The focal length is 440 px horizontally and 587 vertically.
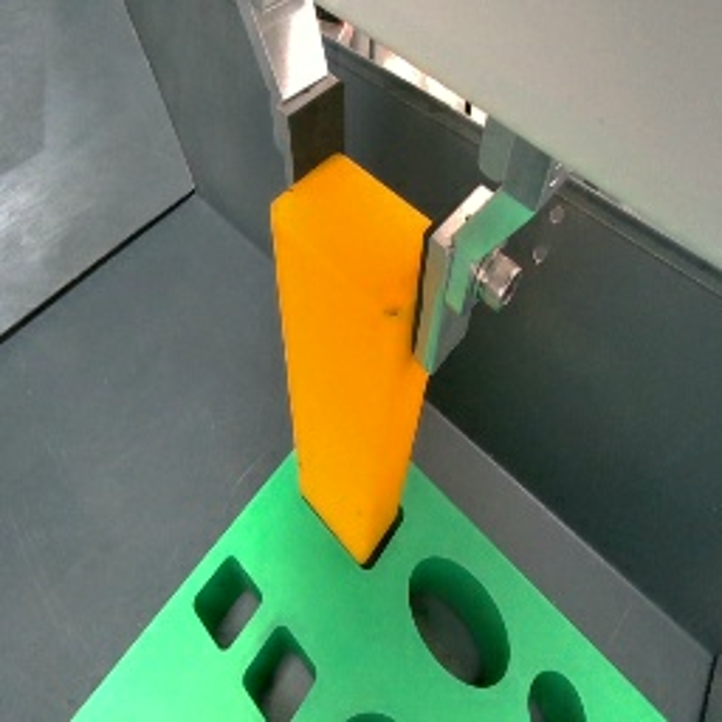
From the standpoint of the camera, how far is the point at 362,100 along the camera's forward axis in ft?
0.953

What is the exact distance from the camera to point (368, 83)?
28.2 cm

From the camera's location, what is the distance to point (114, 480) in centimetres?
30.4

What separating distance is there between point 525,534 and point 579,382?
0.086 meters

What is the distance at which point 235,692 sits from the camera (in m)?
0.205

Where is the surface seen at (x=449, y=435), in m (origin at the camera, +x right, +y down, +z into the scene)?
(0.072, 0.042, 0.326)

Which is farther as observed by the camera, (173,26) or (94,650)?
(173,26)

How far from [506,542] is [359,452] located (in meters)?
0.160

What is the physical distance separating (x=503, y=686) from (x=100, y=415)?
0.300 metres

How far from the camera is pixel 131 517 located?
0.293 meters

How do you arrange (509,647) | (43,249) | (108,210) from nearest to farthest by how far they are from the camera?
(509,647)
(43,249)
(108,210)

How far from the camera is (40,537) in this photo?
0.285 meters

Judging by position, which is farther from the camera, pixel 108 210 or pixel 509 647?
pixel 108 210

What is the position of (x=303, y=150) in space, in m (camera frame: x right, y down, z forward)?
(-0.016, -0.052, 0.144)

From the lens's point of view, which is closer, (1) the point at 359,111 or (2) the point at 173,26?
(1) the point at 359,111

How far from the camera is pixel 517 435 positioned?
30.1 centimetres

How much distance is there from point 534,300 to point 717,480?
11.8 cm

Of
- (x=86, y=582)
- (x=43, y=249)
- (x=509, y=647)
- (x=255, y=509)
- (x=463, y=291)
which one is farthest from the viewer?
(x=43, y=249)

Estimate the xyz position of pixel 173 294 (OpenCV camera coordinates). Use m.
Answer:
(-0.157, -0.043, 0.383)

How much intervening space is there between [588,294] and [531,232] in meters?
0.041

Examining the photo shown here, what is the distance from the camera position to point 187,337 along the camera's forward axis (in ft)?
1.189

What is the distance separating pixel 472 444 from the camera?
0.323 metres

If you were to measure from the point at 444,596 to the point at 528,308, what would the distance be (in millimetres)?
141
